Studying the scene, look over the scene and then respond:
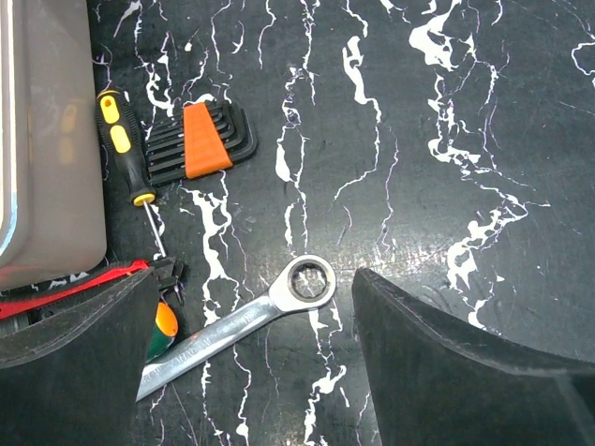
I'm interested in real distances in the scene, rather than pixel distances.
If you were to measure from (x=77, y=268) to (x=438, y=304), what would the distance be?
0.719ft

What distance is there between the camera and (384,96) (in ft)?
0.91

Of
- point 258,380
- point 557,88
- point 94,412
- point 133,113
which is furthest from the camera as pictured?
point 133,113

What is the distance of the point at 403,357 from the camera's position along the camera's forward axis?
0.333 ft

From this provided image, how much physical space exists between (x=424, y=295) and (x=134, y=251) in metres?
0.19

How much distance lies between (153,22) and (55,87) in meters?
0.12

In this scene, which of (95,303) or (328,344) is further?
(328,344)

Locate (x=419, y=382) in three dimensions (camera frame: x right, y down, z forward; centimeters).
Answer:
(2.6, 3.5, 9.1)

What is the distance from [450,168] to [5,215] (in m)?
0.24

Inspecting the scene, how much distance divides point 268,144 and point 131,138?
0.09 meters

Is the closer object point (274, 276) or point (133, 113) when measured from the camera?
point (274, 276)

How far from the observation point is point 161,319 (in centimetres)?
22.8

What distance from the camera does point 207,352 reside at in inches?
9.54

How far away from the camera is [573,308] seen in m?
0.24

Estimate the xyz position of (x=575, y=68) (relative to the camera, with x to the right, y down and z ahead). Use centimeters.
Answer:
(17.3, -9.6, 27.0)

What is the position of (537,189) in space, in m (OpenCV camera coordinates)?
(0.142, -0.020, 0.255)

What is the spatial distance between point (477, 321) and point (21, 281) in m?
0.27

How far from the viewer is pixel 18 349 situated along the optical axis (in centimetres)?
7.1

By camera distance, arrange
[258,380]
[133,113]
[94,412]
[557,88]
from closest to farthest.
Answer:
[94,412] < [258,380] < [557,88] < [133,113]

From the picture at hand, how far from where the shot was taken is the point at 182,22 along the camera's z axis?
0.31 metres

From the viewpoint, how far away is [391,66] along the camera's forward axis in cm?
28.2

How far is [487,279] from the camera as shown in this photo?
0.25 meters

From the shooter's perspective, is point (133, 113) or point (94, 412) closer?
point (94, 412)
